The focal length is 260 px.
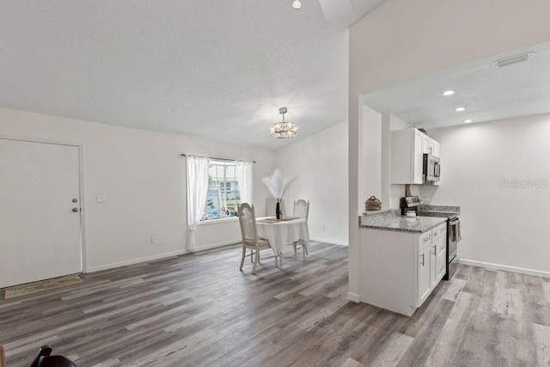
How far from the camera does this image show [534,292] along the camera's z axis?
10.3 ft

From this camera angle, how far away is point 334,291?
3203mm

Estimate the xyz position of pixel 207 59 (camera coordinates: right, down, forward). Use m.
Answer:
(-0.80, -1.46, 3.06)

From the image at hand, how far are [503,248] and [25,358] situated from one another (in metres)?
5.88

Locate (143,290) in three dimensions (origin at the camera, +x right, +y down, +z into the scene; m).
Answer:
(-1.68, 1.37, 3.32)

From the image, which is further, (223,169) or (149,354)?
(223,169)

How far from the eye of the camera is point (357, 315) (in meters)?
2.60

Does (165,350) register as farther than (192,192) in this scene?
No

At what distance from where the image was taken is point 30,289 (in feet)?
11.1

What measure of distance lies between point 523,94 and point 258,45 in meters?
3.15

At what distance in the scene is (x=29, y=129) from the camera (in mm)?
3617

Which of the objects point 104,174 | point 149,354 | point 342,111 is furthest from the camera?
point 342,111

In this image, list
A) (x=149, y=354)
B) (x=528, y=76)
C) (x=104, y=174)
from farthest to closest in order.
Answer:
(x=104, y=174)
(x=528, y=76)
(x=149, y=354)

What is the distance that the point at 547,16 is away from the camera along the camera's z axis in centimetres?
189

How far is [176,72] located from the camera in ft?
10.5

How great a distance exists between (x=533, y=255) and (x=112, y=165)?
21.8 ft

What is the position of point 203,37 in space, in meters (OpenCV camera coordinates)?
(-0.75, -1.53, 2.71)

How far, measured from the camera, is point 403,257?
2.61 meters

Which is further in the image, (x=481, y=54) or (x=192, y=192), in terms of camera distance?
(x=192, y=192)

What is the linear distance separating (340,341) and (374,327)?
0.43 meters

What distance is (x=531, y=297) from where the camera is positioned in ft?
9.80

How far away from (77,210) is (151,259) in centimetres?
144

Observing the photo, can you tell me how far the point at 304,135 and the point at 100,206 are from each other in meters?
4.35
